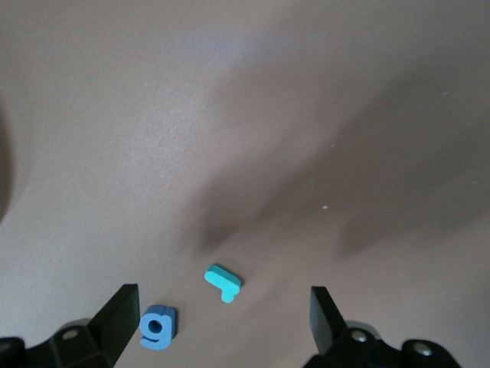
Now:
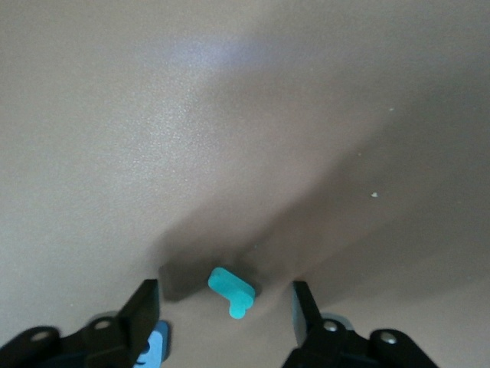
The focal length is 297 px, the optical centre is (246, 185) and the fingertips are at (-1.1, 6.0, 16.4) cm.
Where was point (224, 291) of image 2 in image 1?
[217, 282]
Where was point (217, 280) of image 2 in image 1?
[211, 274]
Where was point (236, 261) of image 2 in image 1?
[226, 258]
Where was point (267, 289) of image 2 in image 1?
[251, 279]
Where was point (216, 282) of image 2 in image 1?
[210, 276]
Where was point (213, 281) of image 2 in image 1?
[208, 276]
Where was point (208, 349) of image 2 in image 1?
[207, 327]
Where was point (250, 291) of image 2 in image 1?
[237, 282]
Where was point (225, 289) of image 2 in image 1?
[218, 281]
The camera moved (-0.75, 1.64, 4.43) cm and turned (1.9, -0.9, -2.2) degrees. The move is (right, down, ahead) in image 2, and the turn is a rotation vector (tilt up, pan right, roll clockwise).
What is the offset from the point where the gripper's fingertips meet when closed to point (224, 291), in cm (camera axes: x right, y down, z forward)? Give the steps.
Same point in image 1: (217, 282)
Lens distortion: small
With the camera's turn undone = (217, 282) rotated by (-1.9, 0.9, 2.2) degrees = (217, 292)
Shift in x = 217 - 224 = -7 px, too small to triangulate
Depth: about 14.5 cm
Right of the camera = (x - centre x) * depth / focal length = (224 - 246) * 14.5 / 297 = -1.1 cm
Down from the camera = (y - centre y) * depth / focal length = (291 - 185) * 14.5 / 297 = 5.2 cm
From the fingertips = (right, down, depth) - fingertips = (-1.1, 5.2, 14.5) - (-1.1, 6.0, 16.4) = (0.0, -0.8, -1.9) cm
Would the fingertips close on that exact spot? yes
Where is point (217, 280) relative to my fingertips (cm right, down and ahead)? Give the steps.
Same point in image 1: (211, 274)
Lens distortion: small
With the camera's turn undone = (211, 274) rotated by (-1.9, 0.9, 2.2) degrees = (212, 283)
Shift in x = 212 - 217 = -5 px, too small to triangulate
Depth: about 14.5 cm
Right of the camera = (x - centre x) * depth / focal length = (217 - 246) * 14.5 / 297 = -1.4 cm
Down from the camera = (y - centre y) * depth / focal length = (280 - 185) * 14.5 / 297 = 4.6 cm
From the fingertips = (right, down, depth) - fingertips = (-1.4, 4.6, 14.5) - (-1.1, 6.0, 16.4) = (-0.3, -1.4, -1.9) cm
Would the fingertips close on that exact spot? maybe
